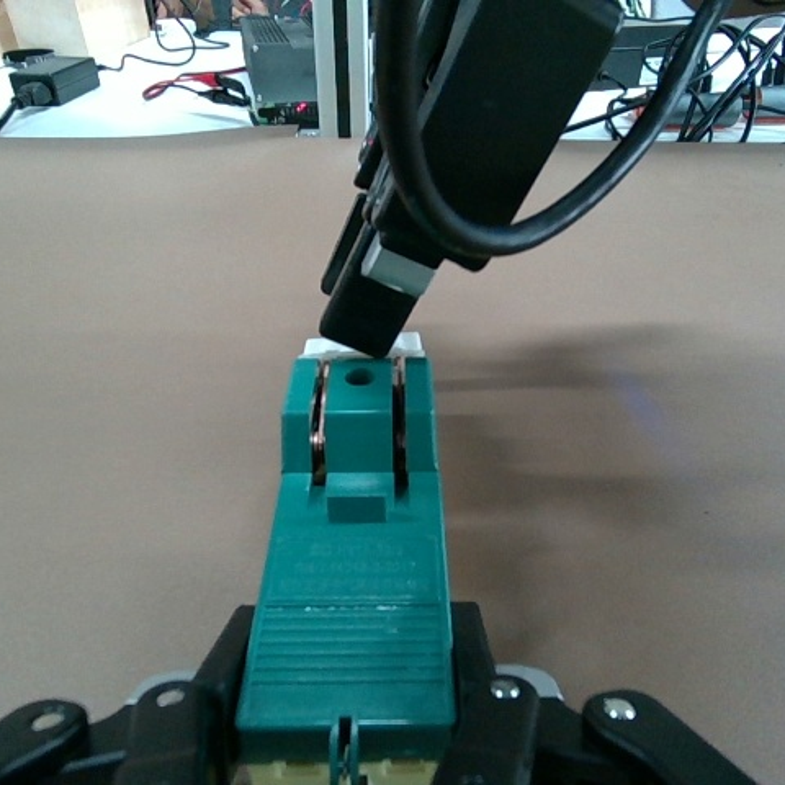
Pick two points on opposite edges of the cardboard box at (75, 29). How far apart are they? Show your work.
Real size: about 19.3 cm
Edges: (15, 29), (148, 29)
Size in pixels = 148 - 15 = 133 px
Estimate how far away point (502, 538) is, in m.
0.193
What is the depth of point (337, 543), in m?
0.148
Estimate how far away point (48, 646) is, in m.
0.163
